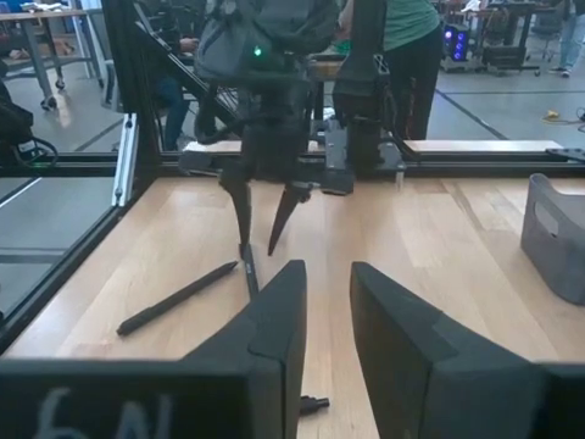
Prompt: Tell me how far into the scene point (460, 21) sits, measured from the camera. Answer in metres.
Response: 4.841 metres

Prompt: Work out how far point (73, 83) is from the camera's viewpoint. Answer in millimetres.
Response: 5180 millimetres

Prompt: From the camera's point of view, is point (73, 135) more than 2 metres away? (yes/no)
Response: yes

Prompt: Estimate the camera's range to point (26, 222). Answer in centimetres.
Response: 232.8 centimetres

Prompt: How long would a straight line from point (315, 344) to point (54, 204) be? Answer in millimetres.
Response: 2694 millimetres

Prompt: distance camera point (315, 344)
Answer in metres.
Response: 0.341 metres

